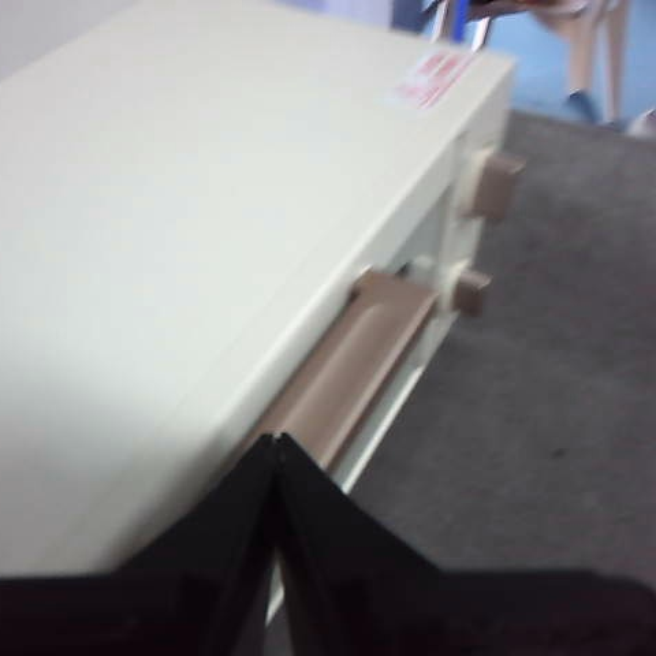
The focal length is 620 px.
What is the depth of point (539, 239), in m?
0.501
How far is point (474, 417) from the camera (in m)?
0.396
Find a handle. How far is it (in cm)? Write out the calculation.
Location: (328, 395)
Opposite edges: (316, 348), (380, 391)
Apparent size = √((380 - 316)² + (391 - 348)²) = 77 px
Actual size ≈ 2.5 cm
Depth = focal length · actual size / apparent size = 620 · 2.5 / 77 = 20.1 cm
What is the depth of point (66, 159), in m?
0.255
